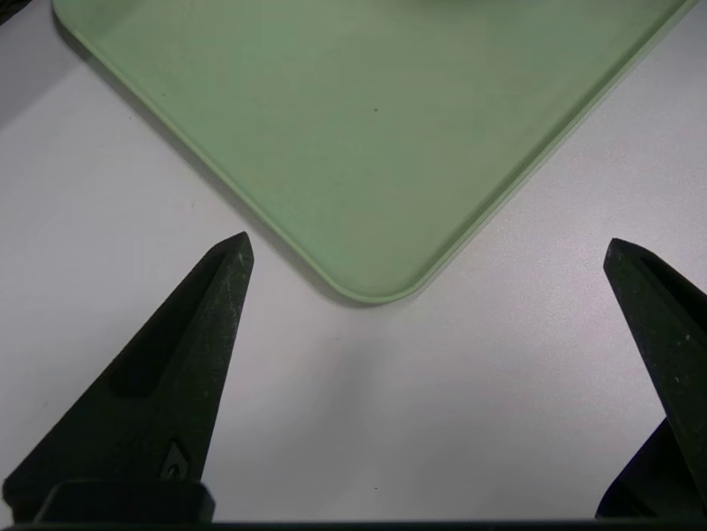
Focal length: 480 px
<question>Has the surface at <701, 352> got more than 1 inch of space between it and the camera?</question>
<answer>yes</answer>
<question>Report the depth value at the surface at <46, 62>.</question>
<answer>11.1 inches</answer>
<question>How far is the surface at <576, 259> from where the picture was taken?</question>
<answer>9.9 inches</answer>
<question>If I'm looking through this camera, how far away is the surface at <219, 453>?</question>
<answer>9.6 inches</answer>
